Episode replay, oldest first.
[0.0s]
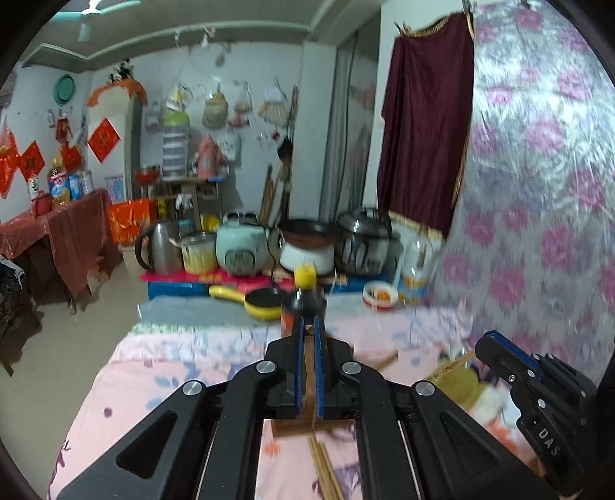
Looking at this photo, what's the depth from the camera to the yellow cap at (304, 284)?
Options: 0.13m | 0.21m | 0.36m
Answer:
0.36m
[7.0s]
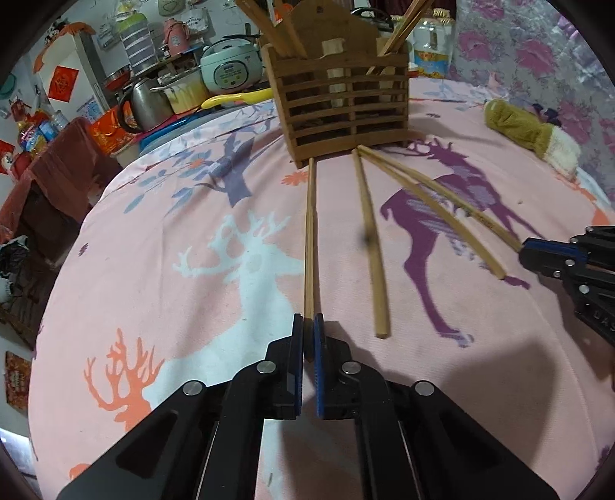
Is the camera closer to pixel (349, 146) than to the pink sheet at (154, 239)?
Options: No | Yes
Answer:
No
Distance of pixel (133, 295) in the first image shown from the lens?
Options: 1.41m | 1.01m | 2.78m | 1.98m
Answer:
1.41m
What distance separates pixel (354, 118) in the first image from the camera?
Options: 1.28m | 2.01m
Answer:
2.01m
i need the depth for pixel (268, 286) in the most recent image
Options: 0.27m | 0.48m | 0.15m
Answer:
0.15m
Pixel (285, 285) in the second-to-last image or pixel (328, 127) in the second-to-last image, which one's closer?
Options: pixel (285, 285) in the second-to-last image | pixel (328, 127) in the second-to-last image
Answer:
pixel (285, 285) in the second-to-last image
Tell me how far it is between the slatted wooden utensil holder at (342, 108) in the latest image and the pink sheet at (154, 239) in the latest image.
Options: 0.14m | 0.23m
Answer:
0.23m
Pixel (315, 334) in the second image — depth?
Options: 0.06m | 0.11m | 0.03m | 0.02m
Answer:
0.11m
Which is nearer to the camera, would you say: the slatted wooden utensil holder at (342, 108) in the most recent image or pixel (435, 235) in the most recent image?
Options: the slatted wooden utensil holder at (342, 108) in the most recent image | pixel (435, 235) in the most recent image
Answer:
pixel (435, 235) in the most recent image
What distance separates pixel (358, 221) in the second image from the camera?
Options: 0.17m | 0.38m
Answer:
0.17m
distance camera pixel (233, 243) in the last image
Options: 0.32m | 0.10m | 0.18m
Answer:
0.18m
